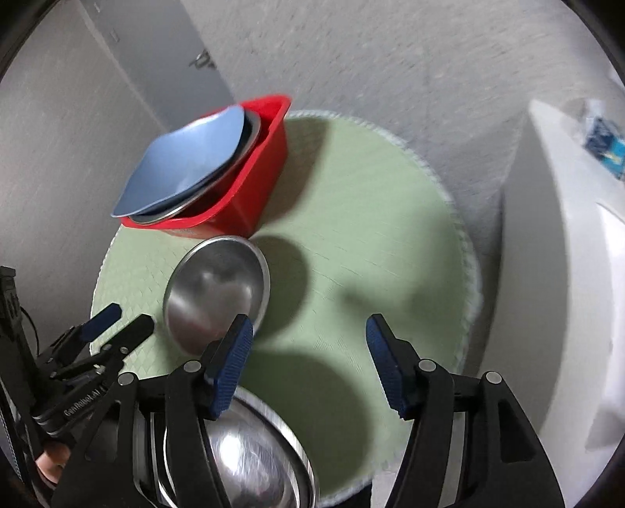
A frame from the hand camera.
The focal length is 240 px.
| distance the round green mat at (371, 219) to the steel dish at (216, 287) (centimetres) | 16.2 |
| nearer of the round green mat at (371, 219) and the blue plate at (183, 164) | round green mat |
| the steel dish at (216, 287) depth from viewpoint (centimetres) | 22.3 |
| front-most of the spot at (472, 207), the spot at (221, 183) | spot at (221, 183) |
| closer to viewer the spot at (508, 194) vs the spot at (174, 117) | spot at (508, 194) |
